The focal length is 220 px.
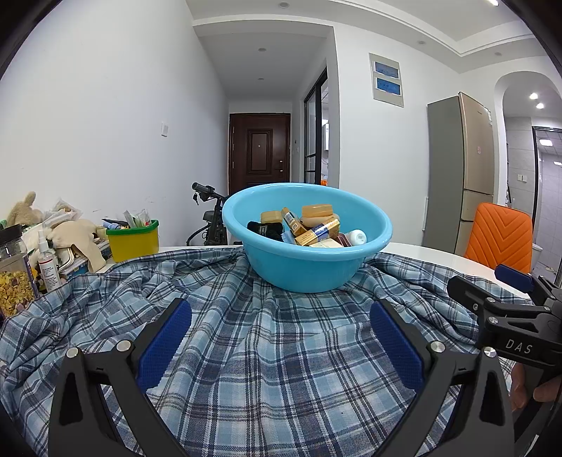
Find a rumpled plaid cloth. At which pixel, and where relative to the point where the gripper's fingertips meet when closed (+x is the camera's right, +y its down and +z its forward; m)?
(253, 352), offset (-0.028, 0.084, 0.070)

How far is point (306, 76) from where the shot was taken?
2.46 metres

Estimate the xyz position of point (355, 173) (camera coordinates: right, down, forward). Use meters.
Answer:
(0.591, -0.509, 1.594)

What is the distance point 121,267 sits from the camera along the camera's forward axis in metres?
0.35

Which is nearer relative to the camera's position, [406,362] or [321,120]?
[406,362]

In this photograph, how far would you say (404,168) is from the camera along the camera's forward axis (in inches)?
63.07

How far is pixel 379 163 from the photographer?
5.184 feet

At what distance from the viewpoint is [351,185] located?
1.62 m

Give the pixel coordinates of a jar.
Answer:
(14,271)

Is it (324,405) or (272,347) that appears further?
(272,347)

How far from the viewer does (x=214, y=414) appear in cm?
13.4

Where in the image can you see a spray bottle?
(47, 262)

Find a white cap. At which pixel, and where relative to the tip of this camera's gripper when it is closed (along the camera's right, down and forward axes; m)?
[357,237], offset (0.147, -0.036, 0.264)

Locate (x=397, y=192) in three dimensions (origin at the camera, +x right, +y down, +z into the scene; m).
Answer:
(1.021, -0.393, 1.662)

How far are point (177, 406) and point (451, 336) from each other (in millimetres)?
335

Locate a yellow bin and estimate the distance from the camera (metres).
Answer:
(132, 243), 0.423 metres

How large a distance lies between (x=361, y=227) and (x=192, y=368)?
1.283ft

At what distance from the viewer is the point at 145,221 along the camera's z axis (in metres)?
0.46

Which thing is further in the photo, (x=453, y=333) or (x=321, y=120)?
(x=321, y=120)

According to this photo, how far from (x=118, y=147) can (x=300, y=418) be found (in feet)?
3.57

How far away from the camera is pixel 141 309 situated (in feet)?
0.78

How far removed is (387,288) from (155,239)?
0.53 meters
